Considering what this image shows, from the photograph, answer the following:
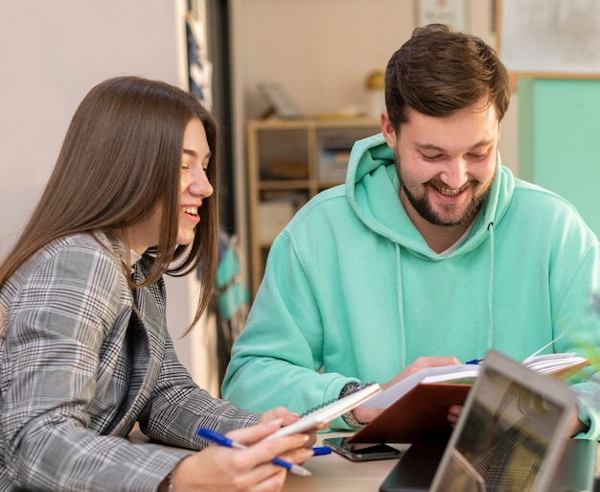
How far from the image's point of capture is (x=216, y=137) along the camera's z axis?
1.42m

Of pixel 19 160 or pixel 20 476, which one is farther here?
pixel 19 160

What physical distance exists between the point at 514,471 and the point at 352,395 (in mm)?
216

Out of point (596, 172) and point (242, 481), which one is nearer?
point (242, 481)

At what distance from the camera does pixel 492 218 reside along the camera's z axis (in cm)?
166

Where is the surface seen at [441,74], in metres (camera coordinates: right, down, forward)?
(0.26, -0.32, 1.56)

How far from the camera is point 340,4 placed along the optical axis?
236 inches

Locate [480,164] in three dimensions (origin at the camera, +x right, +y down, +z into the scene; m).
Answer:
(0.34, -0.15, 1.58)

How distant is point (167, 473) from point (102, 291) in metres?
0.25

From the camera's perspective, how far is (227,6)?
5.61 meters

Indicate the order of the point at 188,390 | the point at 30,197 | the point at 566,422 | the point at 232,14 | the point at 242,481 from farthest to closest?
1. the point at 232,14
2. the point at 30,197
3. the point at 188,390
4. the point at 242,481
5. the point at 566,422

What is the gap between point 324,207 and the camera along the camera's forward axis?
1735 mm

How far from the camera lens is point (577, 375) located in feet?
4.03

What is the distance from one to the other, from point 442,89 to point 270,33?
4705mm

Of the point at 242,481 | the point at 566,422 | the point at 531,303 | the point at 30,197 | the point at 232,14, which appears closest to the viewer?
the point at 566,422

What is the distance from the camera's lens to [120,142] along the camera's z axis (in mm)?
1199

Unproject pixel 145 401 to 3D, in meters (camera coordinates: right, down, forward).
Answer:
(-0.23, 0.23, 1.27)

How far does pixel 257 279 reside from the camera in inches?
224

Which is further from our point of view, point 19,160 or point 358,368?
point 19,160

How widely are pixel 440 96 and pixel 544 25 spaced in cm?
101

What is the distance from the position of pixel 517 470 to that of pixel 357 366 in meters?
0.71

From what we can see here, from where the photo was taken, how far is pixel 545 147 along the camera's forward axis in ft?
7.88

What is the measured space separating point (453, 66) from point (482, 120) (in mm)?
114
